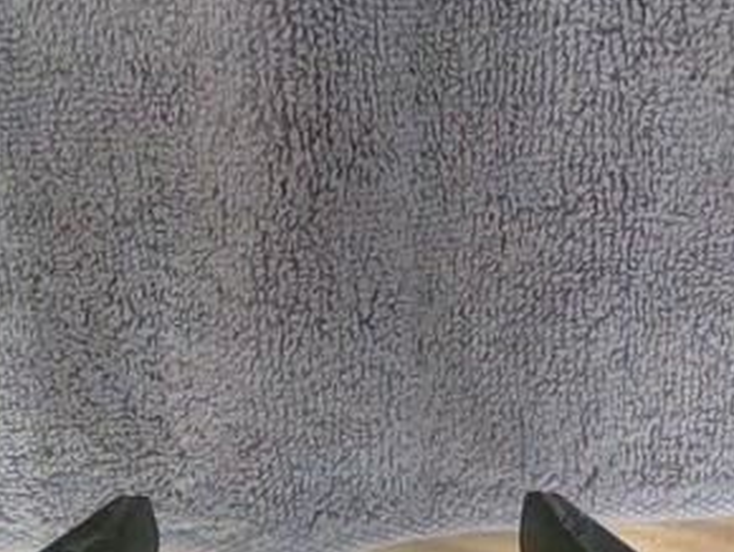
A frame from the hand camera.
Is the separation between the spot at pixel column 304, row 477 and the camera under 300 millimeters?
yes
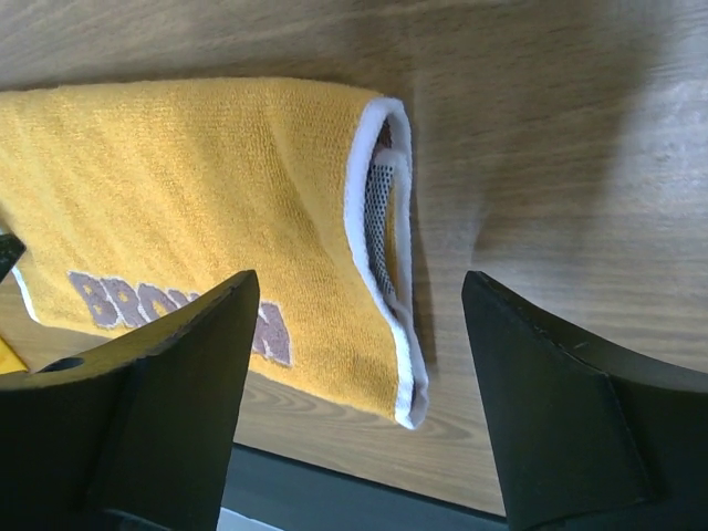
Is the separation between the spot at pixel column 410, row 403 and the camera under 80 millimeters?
no
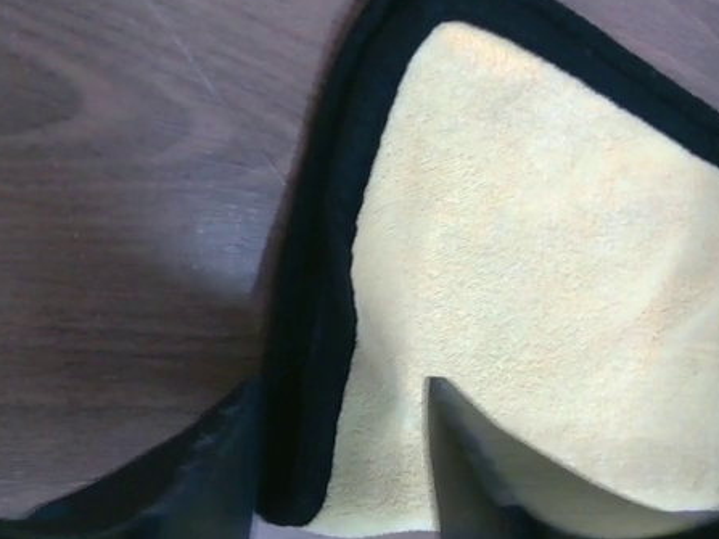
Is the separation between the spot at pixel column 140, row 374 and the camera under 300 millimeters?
yes
